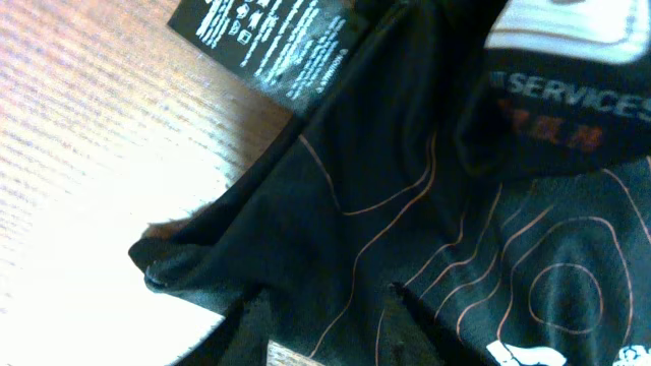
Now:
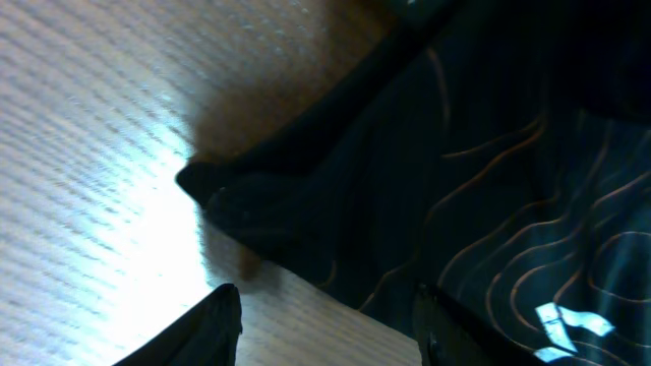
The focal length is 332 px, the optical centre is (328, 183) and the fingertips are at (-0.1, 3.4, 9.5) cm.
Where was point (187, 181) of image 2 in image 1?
[135, 255]
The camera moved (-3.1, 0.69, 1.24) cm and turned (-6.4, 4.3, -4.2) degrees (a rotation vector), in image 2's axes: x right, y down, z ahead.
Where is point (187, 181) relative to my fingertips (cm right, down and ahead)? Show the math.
Match in image 1: (135, 255)
Lens distortion: small
Without the rotation = (135, 255) rotated by (6.4, -4.3, 4.2) degrees = (100, 204)
Shift in x = 100 − 187 = -87 px
Pixels from centre = 100 − 328 = -228 px
Depth = (focal length × move right − pixels from centre × move ahead) ÷ shift = (332 × (-3.1) − (-228) × 1.24) ÷ (-87) = (-1029.2 − (-282.72)) ÷ (-87) = -746.48 ÷ (-87) = 8.6 cm
Right of the camera = (x − centre x) × depth ÷ focal length = (187 − 328) × 8.6 ÷ 332 = -3.7 cm
Down from the camera = (y − centre y) × depth ÷ focal length = (181 − 183) × 8.6 ÷ 332 = -0.1 cm
From the fingertips = (right, down, depth) − fingertips = (-3.7, -0.1, 8.6) − (-0.1, 3.4, 9.5) = (-3.6, -3.5, -0.9) cm
Would the fingertips close on that exact spot? no
